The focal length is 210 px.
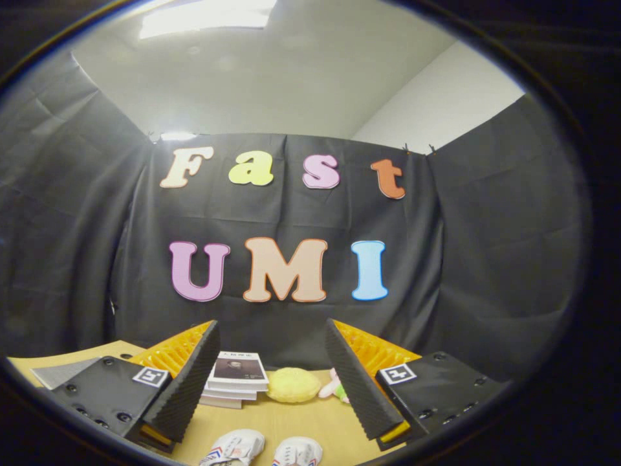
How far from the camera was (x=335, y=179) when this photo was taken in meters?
1.10

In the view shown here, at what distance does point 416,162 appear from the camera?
1173 mm

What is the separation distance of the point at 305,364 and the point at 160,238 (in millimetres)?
989

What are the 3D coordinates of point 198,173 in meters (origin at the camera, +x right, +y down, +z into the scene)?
(-0.606, -0.394, 1.020)

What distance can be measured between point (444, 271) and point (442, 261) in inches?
2.48

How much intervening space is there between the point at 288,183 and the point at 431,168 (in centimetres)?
92.2

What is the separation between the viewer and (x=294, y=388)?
0.43 metres

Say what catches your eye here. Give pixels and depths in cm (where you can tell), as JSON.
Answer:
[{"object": "yellow cushion", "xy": [293, 385], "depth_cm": 44.2}, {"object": "booth wall", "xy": [53, 245]}, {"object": "desk", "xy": [272, 421]}]

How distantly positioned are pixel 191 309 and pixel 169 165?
95.9cm

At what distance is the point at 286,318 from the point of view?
33.26 inches

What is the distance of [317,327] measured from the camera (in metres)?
0.85

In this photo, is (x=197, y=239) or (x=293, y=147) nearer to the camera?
(x=197, y=239)

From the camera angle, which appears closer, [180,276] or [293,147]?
[180,276]

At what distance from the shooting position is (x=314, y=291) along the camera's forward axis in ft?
2.96

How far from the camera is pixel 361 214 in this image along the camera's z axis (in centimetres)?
104.6

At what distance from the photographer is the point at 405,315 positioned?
90.9 cm

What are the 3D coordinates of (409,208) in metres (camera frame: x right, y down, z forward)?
(0.559, -0.157, 1.090)
